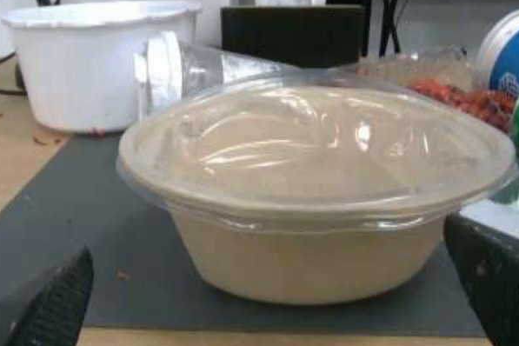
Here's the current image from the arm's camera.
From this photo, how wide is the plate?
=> 16.7 cm
